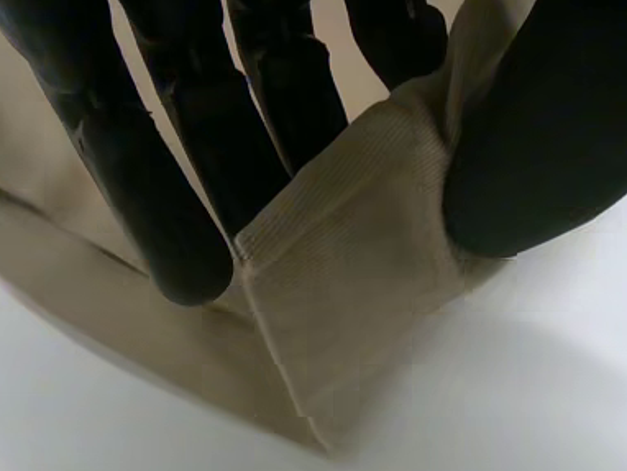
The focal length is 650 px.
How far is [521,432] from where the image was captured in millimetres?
298

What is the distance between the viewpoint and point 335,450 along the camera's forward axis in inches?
11.92

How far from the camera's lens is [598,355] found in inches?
12.21

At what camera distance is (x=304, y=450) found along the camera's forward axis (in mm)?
304

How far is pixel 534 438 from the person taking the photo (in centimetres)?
29.6

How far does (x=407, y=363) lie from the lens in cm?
31.7

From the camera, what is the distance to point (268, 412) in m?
0.31

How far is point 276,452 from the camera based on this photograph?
30.5cm
